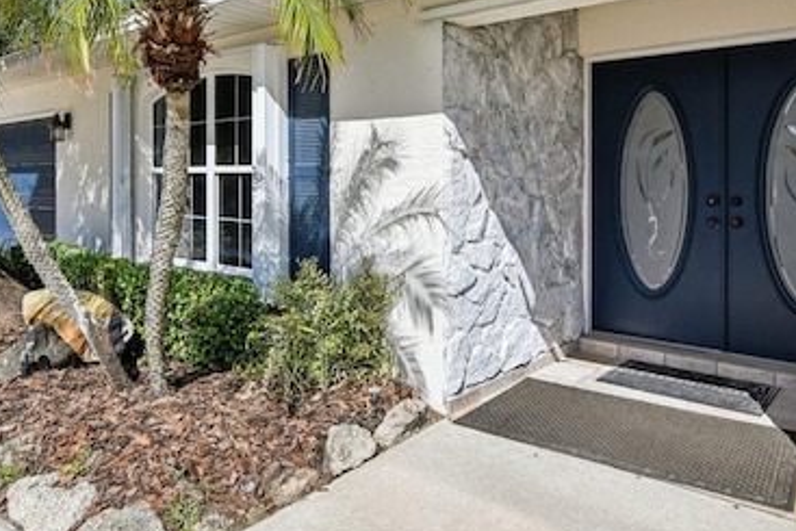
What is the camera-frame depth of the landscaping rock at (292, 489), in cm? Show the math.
Edges: (269, 503), (319, 472)
Real size across the line of sight ≈ 34.5 cm
Apparent size = √((319 − 269)² + (503 − 472)²) = 59 px
Focal length ≈ 680 px
Depth = focal length × real size ÷ apparent size = 680 × 34.5 ÷ 59 = 397.6 cm
